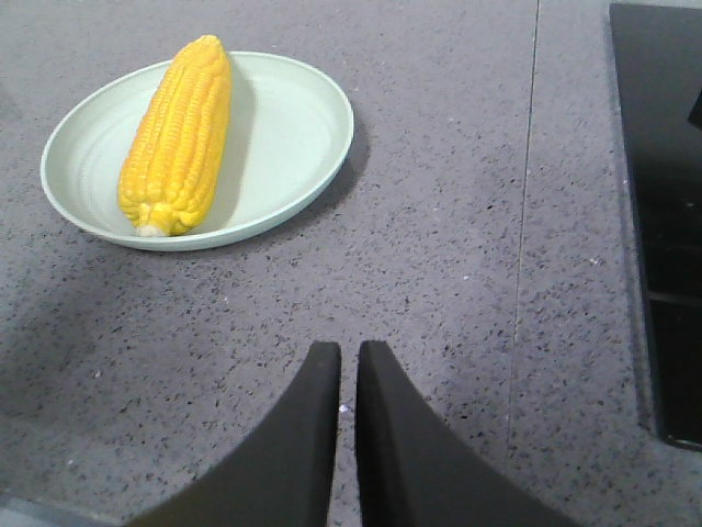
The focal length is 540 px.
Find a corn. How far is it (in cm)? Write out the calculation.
Position in the image: (169, 172)
Endpoints: (139, 127), (223, 145)
Span in pixels = √((223 - 139)² + (145 - 127)²) = 86 px
Real span ≈ 4.8 cm
Depth = focal length · real span / span in pixels = 540 · 4.8 / 86 = 30.1 cm
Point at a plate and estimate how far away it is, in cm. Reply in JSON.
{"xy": [291, 123], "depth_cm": 38.3}
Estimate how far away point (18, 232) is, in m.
0.337
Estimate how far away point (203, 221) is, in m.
0.318
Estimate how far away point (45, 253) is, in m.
0.322
